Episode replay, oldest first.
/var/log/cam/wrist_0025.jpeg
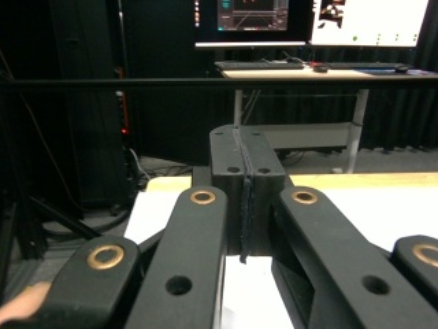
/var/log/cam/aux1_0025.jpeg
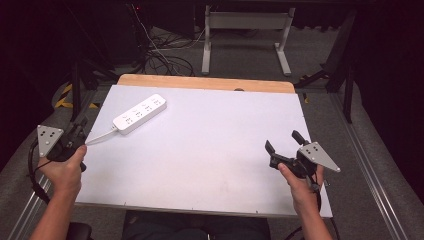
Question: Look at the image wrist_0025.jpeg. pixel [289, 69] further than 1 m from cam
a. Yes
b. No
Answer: a. Yes

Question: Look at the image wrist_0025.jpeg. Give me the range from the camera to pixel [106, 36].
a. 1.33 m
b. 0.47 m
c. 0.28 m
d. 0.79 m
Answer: a. 1.33 m

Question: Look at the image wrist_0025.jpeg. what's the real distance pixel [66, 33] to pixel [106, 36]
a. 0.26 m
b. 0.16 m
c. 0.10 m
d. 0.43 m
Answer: b. 0.16 m

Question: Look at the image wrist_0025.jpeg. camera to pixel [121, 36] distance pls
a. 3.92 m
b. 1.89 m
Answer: b. 1.89 m

